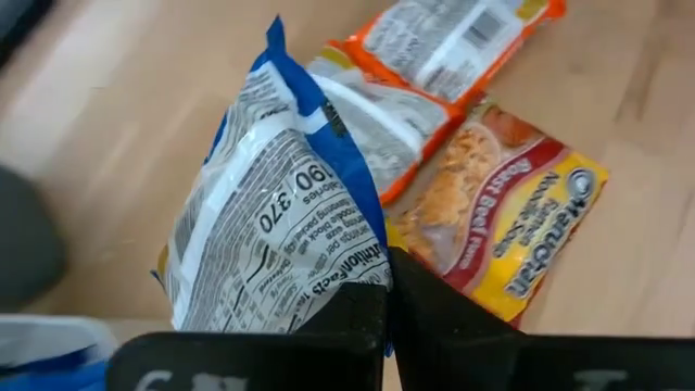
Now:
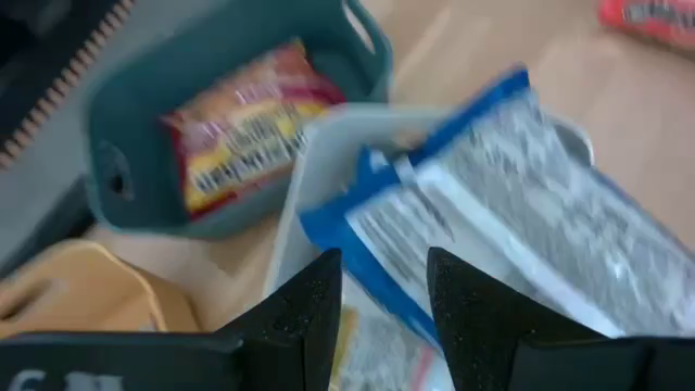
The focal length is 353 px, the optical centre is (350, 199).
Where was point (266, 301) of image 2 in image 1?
on the gripper
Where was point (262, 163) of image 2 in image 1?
out of view
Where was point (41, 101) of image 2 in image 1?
out of view
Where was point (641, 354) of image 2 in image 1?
on the gripper
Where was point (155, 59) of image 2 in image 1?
out of view
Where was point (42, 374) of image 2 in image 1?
on the gripper
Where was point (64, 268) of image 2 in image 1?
out of view
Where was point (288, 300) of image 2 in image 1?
on the gripper
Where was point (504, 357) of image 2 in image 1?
on the gripper
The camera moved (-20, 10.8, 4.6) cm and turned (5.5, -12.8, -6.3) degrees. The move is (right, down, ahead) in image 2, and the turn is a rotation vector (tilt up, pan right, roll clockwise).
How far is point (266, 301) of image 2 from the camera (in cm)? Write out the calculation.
Match in image 1: it moves with the camera, so can't triangulate
Depth by eye ≈ 7.0 cm
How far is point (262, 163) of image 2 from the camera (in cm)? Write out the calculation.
Match in image 1: out of view, so can't triangulate
Depth by eye ≈ 23.8 cm
